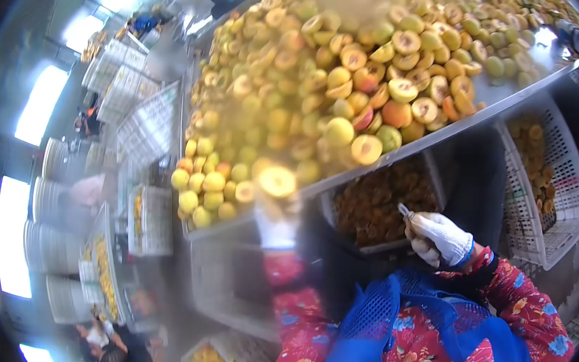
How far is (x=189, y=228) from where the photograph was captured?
0.66 m

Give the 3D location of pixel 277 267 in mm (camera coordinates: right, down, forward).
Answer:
(-23, 159, 377)

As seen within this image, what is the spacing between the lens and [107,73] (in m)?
1.47

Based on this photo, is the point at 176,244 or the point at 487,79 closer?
the point at 487,79

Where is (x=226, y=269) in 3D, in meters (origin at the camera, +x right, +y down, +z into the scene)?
(-0.307, 0.427, 0.949)

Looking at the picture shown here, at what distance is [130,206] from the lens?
1.44 m

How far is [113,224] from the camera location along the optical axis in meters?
1.54

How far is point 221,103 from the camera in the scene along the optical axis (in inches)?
28.15

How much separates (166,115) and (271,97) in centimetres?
71.8

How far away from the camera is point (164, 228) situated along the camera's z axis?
1.41 metres

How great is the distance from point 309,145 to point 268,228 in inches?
9.18

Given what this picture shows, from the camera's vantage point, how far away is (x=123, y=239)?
60.98 inches

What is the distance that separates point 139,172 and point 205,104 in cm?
139.4

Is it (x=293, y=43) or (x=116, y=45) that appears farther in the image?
(x=116, y=45)

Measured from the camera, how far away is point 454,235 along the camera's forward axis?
26.8 cm

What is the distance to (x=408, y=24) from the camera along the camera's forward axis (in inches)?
13.84

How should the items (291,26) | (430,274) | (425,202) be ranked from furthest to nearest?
(425,202)
(291,26)
(430,274)

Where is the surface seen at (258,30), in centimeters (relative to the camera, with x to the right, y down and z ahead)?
(-11.0, -50.8, 59.5)

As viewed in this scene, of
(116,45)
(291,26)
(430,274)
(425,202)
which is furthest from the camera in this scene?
(116,45)

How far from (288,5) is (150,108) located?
2.564 ft

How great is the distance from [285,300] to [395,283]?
20.2 centimetres

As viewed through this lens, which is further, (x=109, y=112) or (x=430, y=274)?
(x=109, y=112)

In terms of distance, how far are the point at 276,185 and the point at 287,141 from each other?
21.8 cm
